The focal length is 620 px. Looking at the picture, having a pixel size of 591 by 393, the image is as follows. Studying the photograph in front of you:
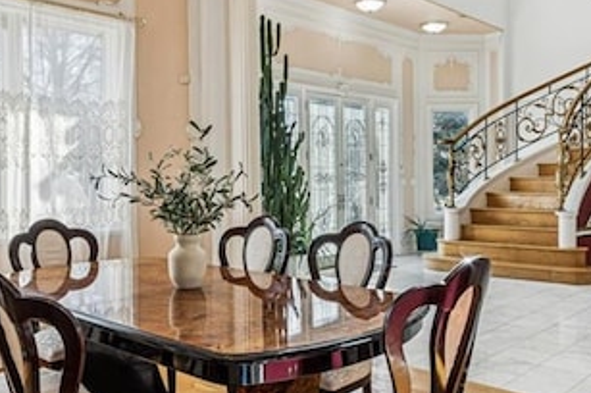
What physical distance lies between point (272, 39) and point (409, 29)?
12.4ft

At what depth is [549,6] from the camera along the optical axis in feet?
30.7

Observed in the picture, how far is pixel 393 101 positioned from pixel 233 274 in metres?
6.51

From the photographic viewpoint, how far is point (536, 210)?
7392mm

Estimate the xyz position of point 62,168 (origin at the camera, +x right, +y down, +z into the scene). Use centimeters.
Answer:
(-156, -19, 412)

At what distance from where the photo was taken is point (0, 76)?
381cm

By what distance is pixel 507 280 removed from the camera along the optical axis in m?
6.75

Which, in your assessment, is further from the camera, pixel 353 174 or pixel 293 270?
pixel 353 174

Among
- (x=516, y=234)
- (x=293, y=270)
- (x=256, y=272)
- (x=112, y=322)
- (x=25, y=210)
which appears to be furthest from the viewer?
(x=516, y=234)

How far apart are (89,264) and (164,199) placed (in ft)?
3.14

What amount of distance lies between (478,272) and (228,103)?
3779mm

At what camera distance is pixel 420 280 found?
697 centimetres

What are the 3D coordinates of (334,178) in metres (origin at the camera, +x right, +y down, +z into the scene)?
(0.50, -0.24, 8.07)

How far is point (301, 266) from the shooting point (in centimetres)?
727

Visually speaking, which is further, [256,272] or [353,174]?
[353,174]

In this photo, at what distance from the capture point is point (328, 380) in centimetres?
242

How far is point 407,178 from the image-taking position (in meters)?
9.15

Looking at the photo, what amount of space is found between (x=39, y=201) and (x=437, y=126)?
6857 mm

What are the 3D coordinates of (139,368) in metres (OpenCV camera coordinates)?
(-0.62, 0.69, 2.48)

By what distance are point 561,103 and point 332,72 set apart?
3.42m

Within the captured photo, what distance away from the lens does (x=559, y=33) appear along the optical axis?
30.5 ft

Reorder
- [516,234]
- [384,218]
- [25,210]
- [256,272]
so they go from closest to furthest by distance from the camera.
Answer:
[256,272]
[25,210]
[516,234]
[384,218]

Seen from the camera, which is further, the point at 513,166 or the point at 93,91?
the point at 513,166
